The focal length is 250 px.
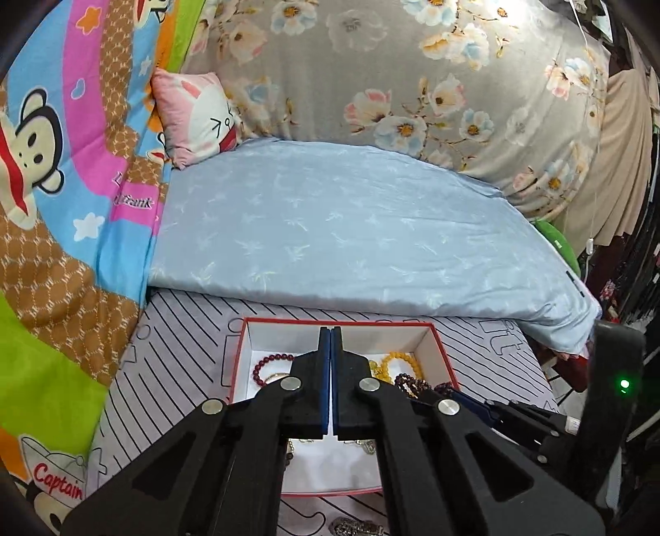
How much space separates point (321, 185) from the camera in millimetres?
650

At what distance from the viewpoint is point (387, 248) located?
1.539 ft

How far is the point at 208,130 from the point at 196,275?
0.599 meters

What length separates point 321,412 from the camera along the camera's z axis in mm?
70

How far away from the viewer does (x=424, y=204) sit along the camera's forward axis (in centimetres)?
69.0

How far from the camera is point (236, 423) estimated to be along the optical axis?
6.4cm

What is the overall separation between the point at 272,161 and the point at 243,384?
709 mm

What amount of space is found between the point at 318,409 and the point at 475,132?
118.4 centimetres

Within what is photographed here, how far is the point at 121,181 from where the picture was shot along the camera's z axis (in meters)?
0.358

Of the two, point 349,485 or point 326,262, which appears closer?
point 349,485

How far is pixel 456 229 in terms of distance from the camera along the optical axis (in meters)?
0.605

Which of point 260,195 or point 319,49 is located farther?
point 319,49

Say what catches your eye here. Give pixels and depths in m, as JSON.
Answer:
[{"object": "pale blue quilt", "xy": [351, 231], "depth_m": 0.494}]

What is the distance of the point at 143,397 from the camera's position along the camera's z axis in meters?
0.208

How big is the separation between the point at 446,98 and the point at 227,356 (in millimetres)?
1096

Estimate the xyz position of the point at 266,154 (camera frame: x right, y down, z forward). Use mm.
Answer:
(-221, -396, 804)

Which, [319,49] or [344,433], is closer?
[344,433]

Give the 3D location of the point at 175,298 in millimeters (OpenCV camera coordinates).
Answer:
(-236, 47, 334)
